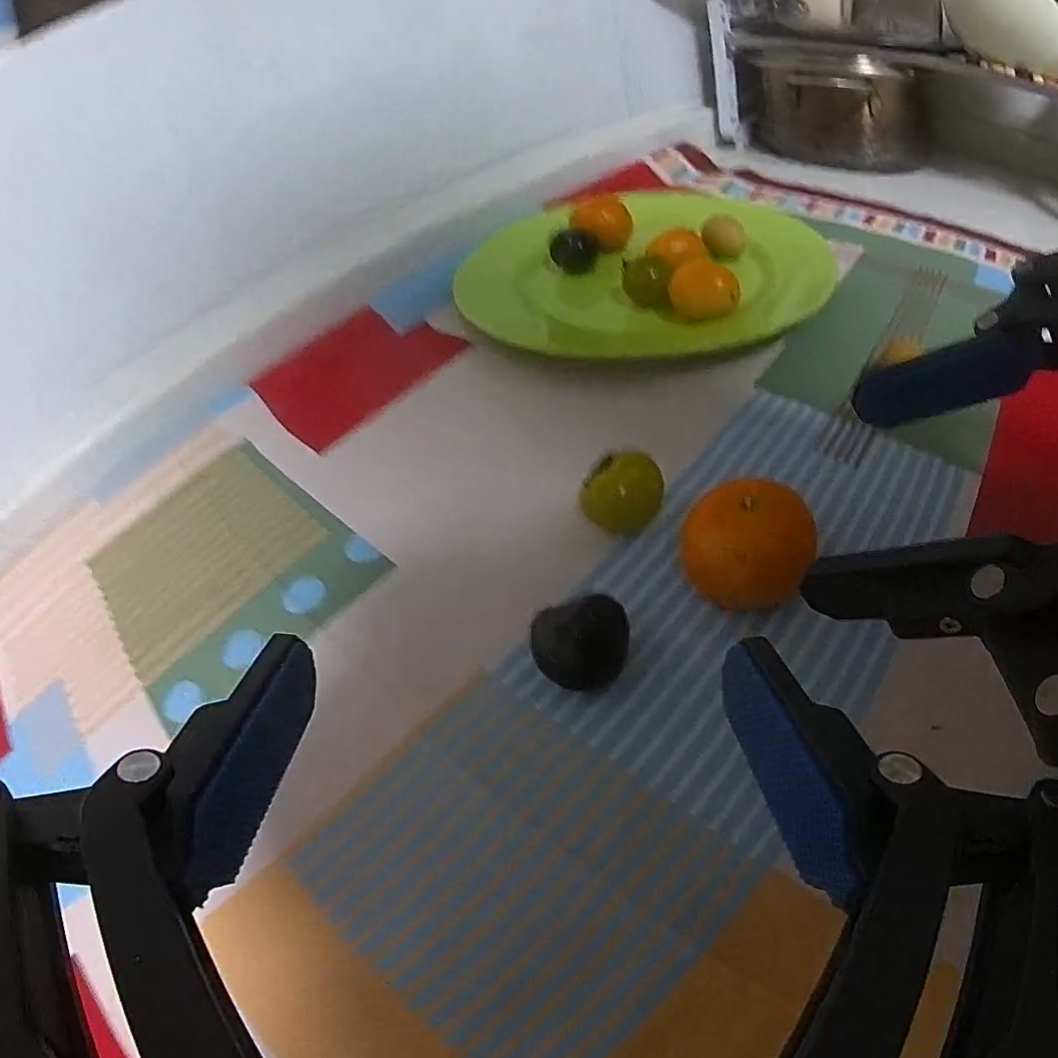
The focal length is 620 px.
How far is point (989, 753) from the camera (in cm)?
12.1
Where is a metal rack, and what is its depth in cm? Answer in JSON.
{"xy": [965, 67], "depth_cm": 32.1}
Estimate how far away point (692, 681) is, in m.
0.164
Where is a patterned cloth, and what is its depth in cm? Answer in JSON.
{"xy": [486, 883], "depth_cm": 13.2}
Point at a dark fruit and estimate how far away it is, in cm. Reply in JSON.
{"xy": [581, 642], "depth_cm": 15.8}
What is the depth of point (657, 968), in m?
0.108
